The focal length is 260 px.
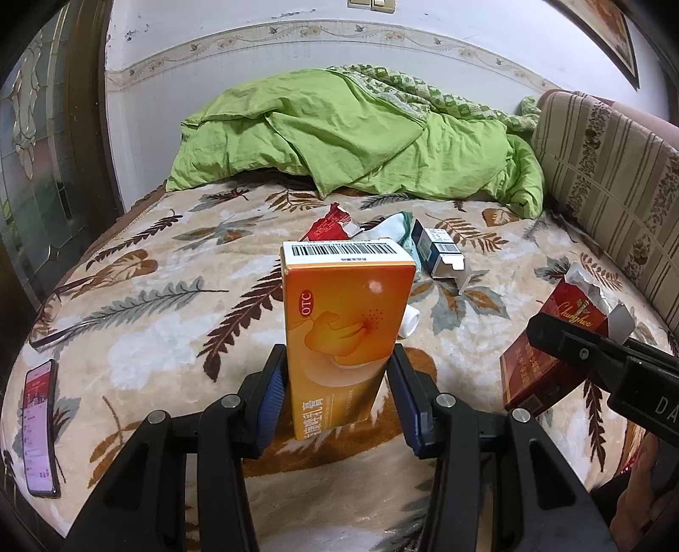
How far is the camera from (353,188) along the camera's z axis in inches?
22.75

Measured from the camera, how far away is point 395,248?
0.093m

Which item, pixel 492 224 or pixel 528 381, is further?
pixel 492 224

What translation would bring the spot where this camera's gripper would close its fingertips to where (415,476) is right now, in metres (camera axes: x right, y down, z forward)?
(0.050, 0.091, 0.000)

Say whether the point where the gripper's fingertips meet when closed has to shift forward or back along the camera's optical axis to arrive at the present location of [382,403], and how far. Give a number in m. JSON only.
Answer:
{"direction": "forward", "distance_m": 0.049}

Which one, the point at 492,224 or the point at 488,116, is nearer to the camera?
the point at 492,224

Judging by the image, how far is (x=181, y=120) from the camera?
0.696 m

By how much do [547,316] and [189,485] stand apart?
235 mm

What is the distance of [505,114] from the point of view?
59.5cm

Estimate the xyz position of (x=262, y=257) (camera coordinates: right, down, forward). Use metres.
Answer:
(-0.102, -0.035, 0.340)

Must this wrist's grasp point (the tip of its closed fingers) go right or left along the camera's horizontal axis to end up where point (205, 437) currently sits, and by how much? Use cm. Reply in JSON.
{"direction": "left", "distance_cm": 3.7}

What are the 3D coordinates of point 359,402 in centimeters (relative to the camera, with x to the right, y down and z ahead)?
(1.0, 5.7, 11.7)

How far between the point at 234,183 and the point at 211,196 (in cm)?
7.5

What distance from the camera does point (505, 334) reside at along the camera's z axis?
0.239 metres

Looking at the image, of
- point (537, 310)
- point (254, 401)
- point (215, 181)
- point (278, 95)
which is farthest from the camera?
point (215, 181)

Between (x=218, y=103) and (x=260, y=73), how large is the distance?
0.757 feet

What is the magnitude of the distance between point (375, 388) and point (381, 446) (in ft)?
0.238

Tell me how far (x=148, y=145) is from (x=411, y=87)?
989 mm

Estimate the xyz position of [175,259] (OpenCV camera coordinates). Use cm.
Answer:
(-24.3, -3.6, 33.4)

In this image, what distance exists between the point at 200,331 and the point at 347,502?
199mm

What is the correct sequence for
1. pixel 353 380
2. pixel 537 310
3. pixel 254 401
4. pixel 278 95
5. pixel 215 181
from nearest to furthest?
pixel 254 401 < pixel 353 380 < pixel 537 310 < pixel 278 95 < pixel 215 181

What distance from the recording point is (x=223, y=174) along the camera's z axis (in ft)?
1.832

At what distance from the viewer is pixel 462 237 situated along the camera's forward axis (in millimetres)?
431

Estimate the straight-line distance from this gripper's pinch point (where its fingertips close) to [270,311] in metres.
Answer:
0.149

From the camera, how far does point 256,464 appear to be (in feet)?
0.443

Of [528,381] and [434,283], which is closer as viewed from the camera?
[528,381]

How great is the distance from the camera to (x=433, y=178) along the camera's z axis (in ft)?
1.907
